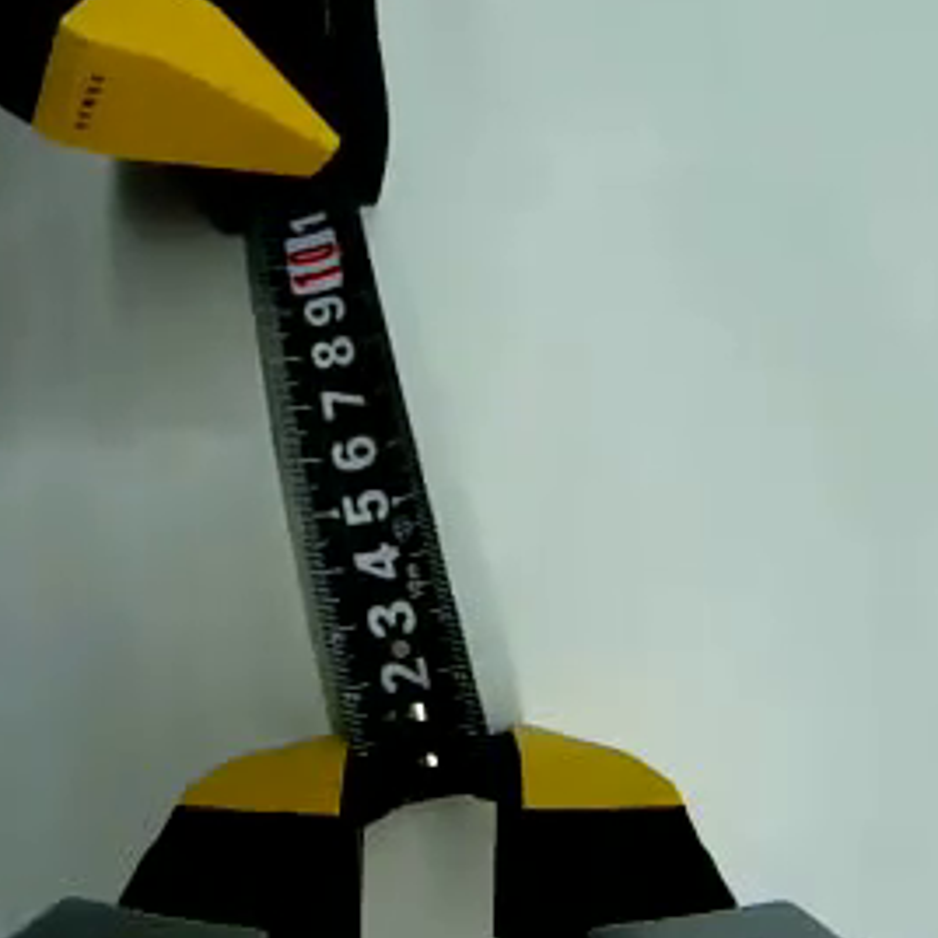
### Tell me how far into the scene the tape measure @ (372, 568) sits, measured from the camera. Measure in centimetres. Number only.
11.4

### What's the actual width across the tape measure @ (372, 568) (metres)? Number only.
0.022

